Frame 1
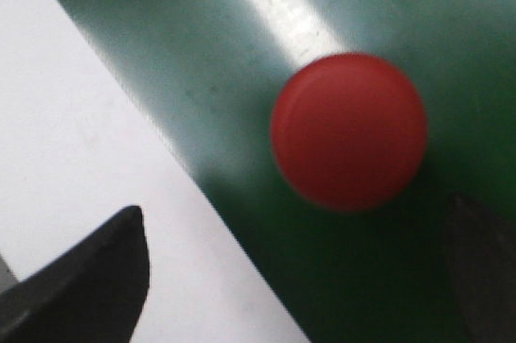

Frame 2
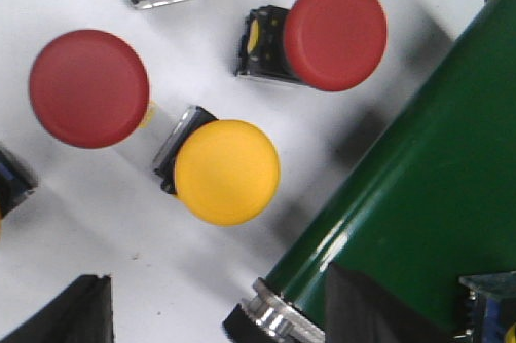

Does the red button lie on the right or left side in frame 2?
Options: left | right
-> left
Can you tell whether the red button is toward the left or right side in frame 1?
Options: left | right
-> right
